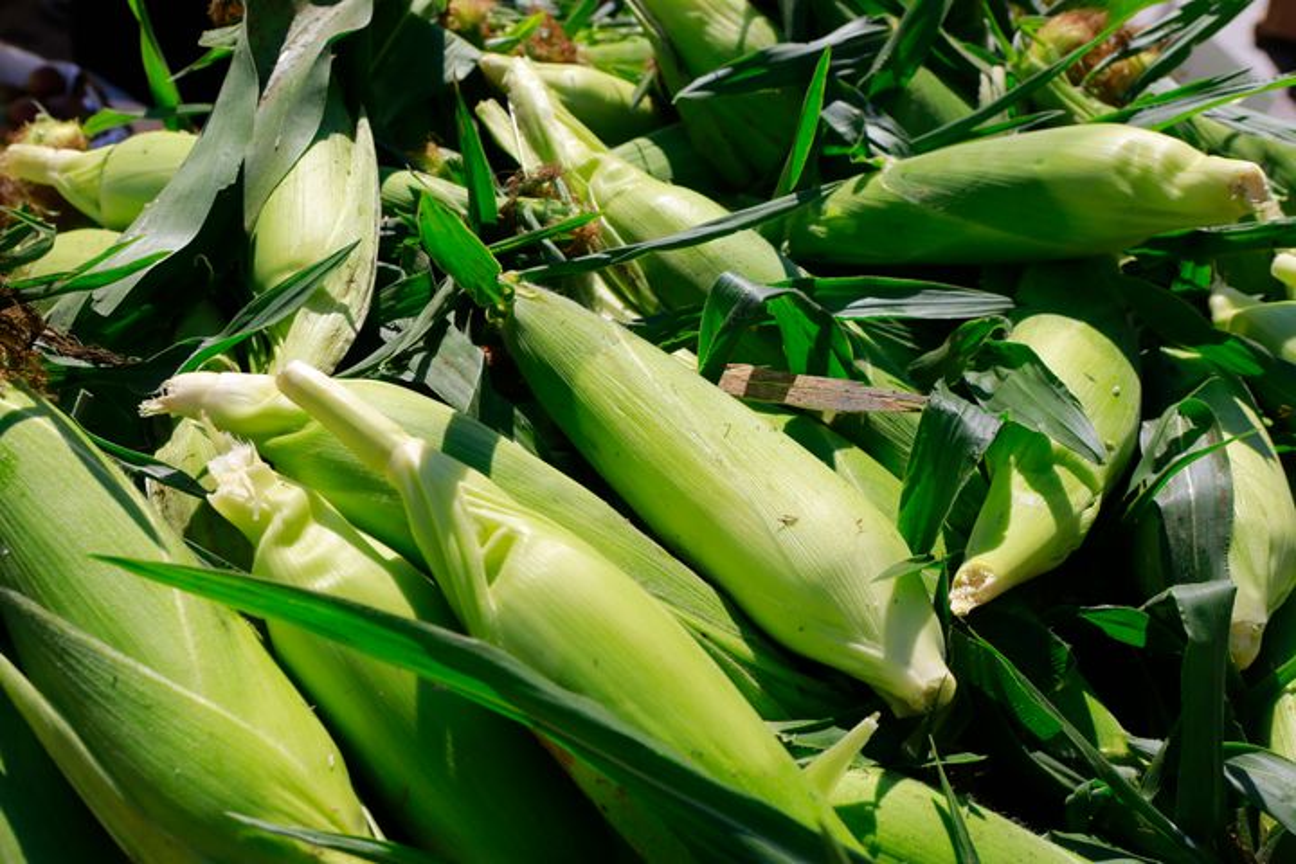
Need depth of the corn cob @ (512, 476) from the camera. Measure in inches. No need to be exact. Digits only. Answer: 25
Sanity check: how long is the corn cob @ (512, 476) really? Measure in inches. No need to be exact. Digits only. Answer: 10
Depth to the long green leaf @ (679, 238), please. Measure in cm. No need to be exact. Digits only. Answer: 70
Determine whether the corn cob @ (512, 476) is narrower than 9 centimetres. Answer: Yes.
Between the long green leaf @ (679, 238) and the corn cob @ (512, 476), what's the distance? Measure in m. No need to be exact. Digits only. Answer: 0.13
